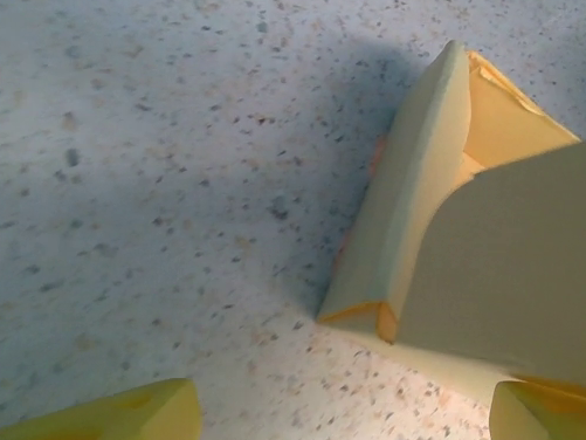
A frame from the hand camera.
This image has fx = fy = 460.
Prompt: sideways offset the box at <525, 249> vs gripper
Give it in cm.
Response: 3.6 to the right

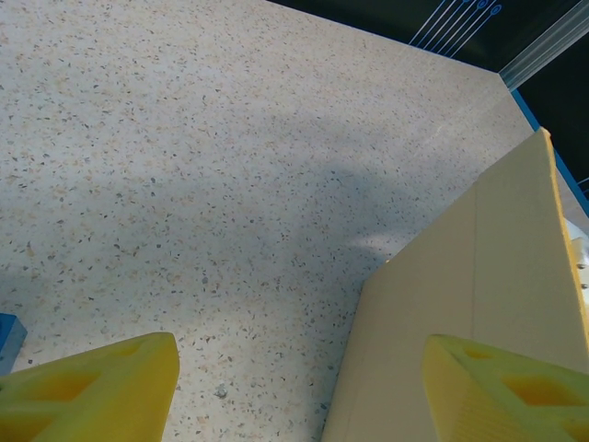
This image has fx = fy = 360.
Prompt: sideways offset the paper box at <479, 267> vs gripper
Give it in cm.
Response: 7.6 to the right

